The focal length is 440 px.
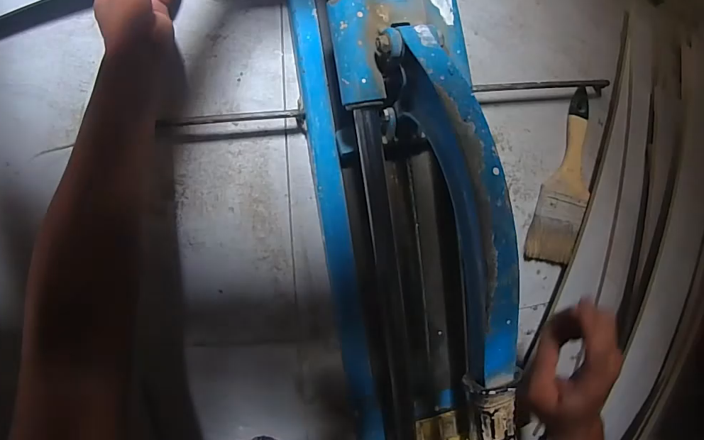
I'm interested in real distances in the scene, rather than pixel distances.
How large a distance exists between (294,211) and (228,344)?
165 mm

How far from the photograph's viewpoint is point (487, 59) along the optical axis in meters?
0.449

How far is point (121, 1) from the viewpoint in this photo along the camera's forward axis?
0.304 meters

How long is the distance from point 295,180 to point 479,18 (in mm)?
275

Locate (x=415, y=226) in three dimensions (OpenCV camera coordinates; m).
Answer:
(0.064, 0.007, 0.436)

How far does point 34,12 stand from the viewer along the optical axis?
1.146 ft

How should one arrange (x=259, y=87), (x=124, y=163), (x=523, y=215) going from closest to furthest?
(x=124, y=163) < (x=259, y=87) < (x=523, y=215)

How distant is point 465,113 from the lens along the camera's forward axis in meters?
0.257

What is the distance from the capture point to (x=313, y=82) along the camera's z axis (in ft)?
1.288

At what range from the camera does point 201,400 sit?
461 millimetres

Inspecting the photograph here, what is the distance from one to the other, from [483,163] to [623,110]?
36.3 cm

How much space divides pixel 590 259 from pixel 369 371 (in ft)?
0.985

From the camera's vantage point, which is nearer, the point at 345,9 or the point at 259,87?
the point at 345,9

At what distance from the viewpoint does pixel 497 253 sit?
24.6 centimetres

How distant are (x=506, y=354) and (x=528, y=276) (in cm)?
26.8

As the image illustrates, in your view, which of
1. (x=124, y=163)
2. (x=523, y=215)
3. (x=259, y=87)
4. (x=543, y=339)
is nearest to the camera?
(x=124, y=163)

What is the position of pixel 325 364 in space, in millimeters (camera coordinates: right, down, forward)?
(-28, 164, 474)

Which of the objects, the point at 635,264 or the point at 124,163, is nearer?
the point at 124,163

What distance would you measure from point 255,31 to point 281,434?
1.509 ft

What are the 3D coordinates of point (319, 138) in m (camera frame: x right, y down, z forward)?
(-0.030, -0.077, 0.408)

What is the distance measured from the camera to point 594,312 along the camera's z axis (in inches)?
10.82

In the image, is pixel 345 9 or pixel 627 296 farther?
pixel 627 296

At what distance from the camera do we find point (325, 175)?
1.356 feet
